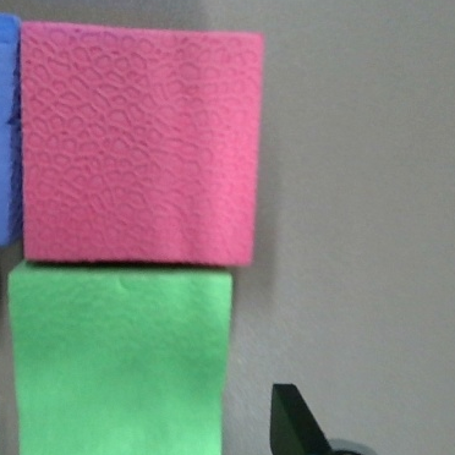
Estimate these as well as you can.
(1) Suppose a half-photo thumbnail must exclude the red cube at pixel (142, 149). Which half, left or right, should it show?
a: right b: left
Solution: a
(2) Which side of the photo is the green cube at pixel (120, 374) on, right or left?
a: left b: right
Solution: a
(3) Which side of the red cube at pixel (142, 149) do I nudge, left or right, so it ends up closer to the middle of the image?
a: left b: right
Solution: a
